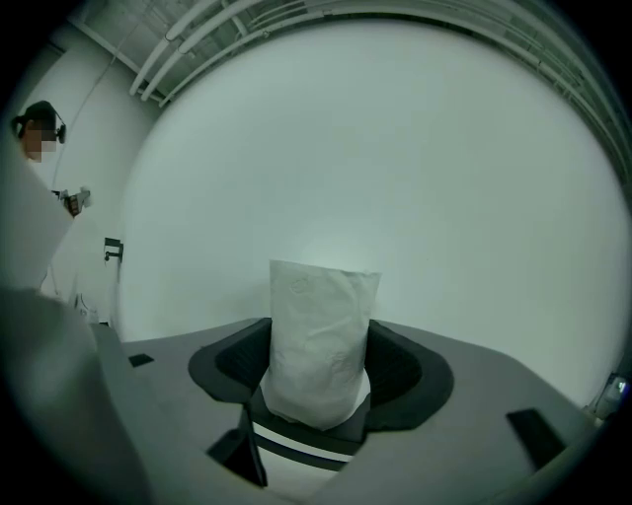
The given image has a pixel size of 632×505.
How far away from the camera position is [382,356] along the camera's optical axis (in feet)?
0.204

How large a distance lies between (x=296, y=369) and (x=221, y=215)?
0.249 meters

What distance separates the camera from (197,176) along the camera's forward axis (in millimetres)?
255

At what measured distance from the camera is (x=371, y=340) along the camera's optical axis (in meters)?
0.073

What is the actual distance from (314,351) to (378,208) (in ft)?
0.525

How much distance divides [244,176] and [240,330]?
0.246 metres

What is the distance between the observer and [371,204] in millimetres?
169

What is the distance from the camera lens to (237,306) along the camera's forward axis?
0.642 ft

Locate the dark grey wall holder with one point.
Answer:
[411,383]

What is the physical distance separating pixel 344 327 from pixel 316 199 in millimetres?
157

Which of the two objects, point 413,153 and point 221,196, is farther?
point 221,196

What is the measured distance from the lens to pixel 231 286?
0.662 feet

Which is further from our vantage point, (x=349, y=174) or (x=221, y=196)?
(x=221, y=196)

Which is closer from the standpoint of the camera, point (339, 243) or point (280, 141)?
point (339, 243)

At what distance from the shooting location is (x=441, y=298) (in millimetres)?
135

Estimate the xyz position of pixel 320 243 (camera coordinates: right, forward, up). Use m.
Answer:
(0.005, 0.178, 0.009)

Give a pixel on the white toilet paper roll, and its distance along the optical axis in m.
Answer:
(321, 336), 0.073 m

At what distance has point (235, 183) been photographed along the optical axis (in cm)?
22.7

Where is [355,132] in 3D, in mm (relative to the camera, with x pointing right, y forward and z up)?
(60, 187, 178)
